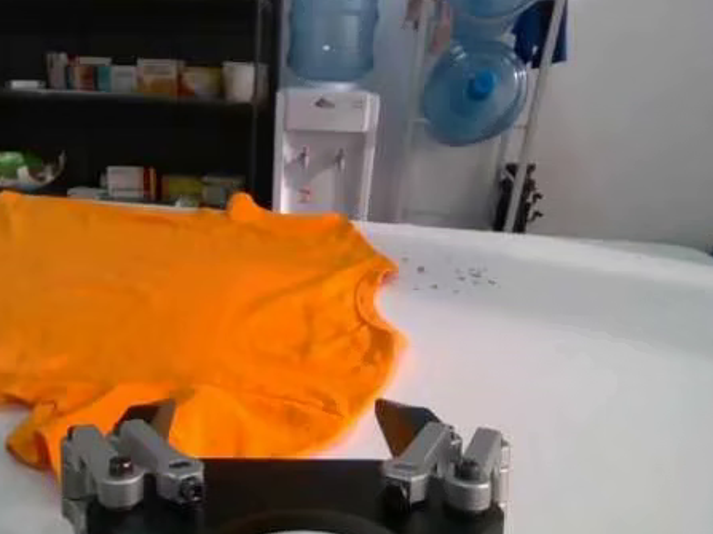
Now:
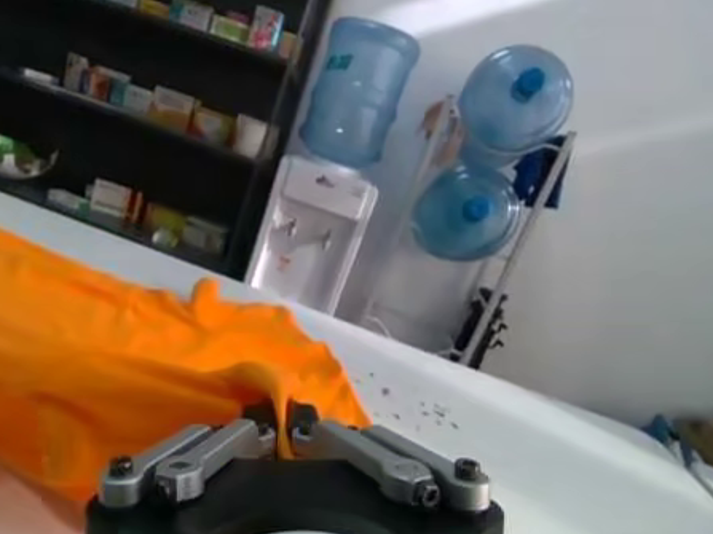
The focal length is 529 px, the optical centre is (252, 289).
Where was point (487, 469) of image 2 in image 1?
[528, 309]
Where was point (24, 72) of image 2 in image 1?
[11, 85]
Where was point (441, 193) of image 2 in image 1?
[442, 80]
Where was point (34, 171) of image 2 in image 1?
[48, 177]
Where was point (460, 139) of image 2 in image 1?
[449, 19]
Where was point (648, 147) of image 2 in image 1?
out of view
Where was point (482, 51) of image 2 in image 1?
out of view
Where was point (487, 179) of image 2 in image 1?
[486, 52]
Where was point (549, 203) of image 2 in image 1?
[556, 57]
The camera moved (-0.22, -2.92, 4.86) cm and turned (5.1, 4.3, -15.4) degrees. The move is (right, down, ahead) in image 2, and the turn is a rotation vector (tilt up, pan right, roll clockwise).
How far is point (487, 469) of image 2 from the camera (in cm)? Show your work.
Match in image 1: (528, 309)
Lens distortion: small
With the camera's turn undone = (528, 309) rotated by (-5.1, -4.3, 15.4) degrees = (462, 420)
Shift in y = 420 − 469 = -49 px
Pixels from centre = 420 − 289 = 131 px
Depth = (focal length × move down − pixels from centre × move ahead) ÷ shift = (529 × (-2.92) − 131 × 4.86) ÷ (-49) = (-1544.68 − 636.66) ÷ (-49) = -2181.34 ÷ (-49) = 44.5 cm
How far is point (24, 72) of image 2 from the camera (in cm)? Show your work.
Match in image 1: (11, 85)
Lens distortion: small
With the camera's turn undone = (11, 85) rotated by (-5.1, -4.3, 15.4) degrees = (29, 70)
Shift in x = 29 − 24 = 5 px, too small to triangulate
Depth by eye ≈ 185.1 cm
